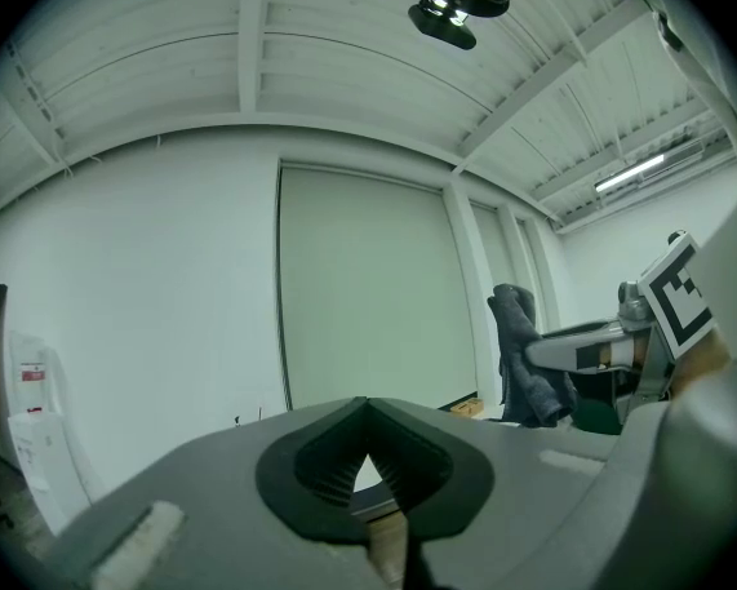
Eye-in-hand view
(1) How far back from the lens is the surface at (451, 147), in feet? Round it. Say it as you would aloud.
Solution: five feet
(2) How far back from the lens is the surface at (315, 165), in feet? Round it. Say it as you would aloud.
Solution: four feet
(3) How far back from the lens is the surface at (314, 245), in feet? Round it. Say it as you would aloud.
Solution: four feet
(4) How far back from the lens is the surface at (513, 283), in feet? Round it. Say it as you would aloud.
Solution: six feet
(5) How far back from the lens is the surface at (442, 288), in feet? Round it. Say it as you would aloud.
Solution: five feet
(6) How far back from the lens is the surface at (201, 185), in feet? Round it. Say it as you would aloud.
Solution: three feet
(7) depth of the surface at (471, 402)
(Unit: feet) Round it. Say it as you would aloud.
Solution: four feet
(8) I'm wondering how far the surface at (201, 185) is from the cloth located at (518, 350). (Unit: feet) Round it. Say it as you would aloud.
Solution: five feet
